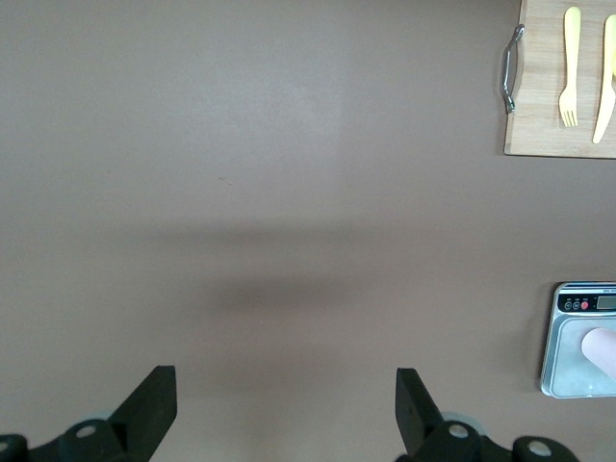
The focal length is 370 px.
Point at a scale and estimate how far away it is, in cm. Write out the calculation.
Position in the image: (580, 348)
Opposite edges: (578, 282), (578, 397)
Size in pixels = 397 − 282 = 115 px
True size ≈ 19.6 cm
Distance from the camera = focal length × true size / size in pixels = 370 × 19.6 / 115 = 63.1 cm
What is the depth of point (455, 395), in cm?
63.3
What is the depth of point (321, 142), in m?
0.529
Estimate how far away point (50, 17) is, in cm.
46.5
